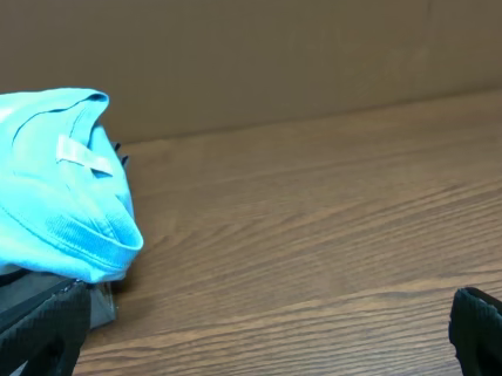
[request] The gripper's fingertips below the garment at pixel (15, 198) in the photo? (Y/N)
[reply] Y
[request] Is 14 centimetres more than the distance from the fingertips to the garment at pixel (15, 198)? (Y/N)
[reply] N
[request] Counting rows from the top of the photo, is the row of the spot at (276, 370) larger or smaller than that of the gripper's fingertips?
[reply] larger
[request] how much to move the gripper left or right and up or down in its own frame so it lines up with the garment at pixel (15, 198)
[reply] 17.5 centimetres to the left and 6.1 centimetres down
